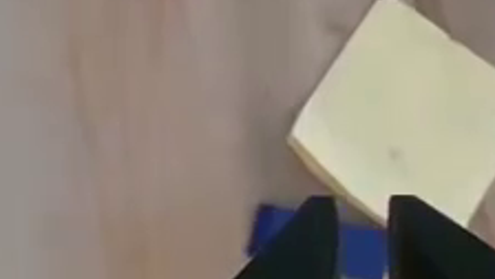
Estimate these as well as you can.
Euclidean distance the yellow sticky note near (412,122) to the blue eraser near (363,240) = 4.8 cm
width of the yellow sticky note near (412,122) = 7.6 cm
